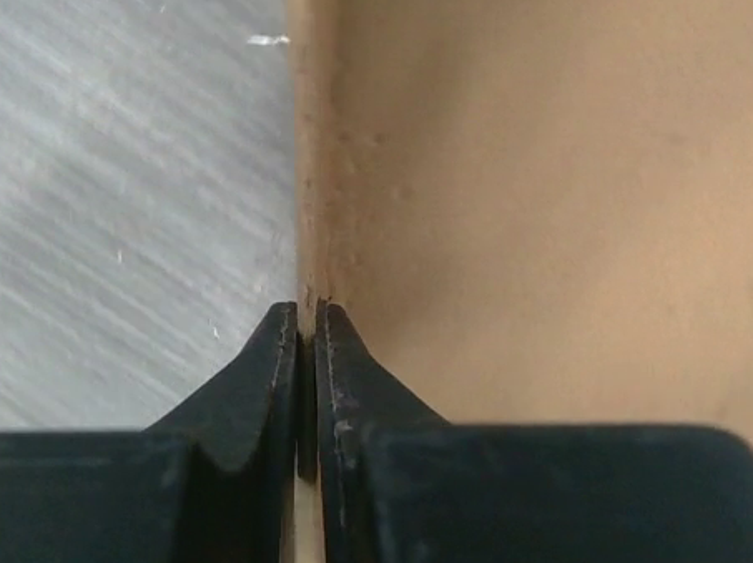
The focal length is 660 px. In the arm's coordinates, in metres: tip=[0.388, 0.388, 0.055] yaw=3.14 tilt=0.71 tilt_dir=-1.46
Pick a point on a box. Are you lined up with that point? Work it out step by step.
Box: at (574, 35)
Spot straight below the gripper: (315, 279)
Gap right in the image ≈ 0.064 m
Gap up in the image ≈ 0.063 m
Image right, in the arm's axes = (cos(yaw), sin(yaw)) = (cos(3.14), sin(3.14)) = (-1.000, 0.002)
Image up, in the arm's axes = (-sin(yaw), cos(yaw)) = (-0.002, -1.000)
Move = gap right * image right + gap up * image up = 0.064 * (-1.000, 0.002) + 0.063 * (-0.002, -1.000) = (-0.064, -0.063) m
Goal = tip + move = (0.388, 0.388) + (-0.064, -0.063) = (0.324, 0.325) m
Distance to move = sqrt((-0.064)^2 + (-0.063)^2) = 0.090 m
Lined up (within 0.02 m)? 0.090 >= 0.02, so no
